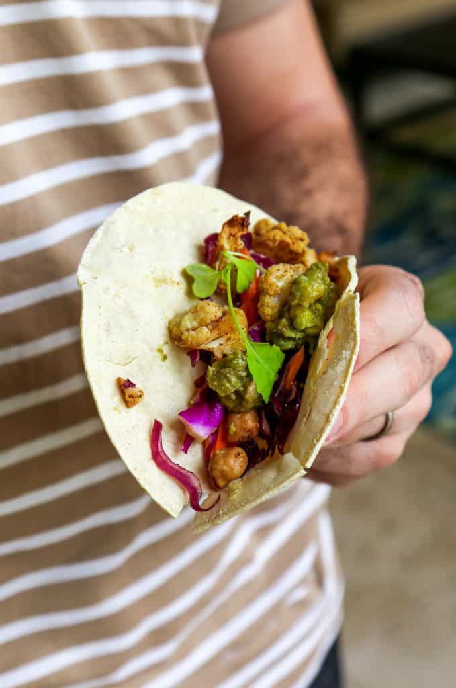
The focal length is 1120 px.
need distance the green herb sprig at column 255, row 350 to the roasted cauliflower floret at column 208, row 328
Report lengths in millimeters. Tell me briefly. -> Roughly 19 mm in a straight line.
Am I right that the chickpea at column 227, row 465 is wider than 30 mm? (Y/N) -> N.
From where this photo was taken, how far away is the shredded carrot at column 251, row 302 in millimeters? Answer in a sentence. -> It's roughly 420 mm from the lens.
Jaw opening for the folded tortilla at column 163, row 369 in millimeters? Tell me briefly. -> Best guess: 117 mm.
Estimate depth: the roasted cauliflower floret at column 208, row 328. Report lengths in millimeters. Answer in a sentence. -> I'd estimate 402 mm.
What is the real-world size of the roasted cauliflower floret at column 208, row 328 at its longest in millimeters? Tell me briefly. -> Probably 28 mm.
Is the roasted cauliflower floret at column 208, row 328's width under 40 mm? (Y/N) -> Y.
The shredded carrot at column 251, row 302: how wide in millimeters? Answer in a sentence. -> I'd say 6 mm.
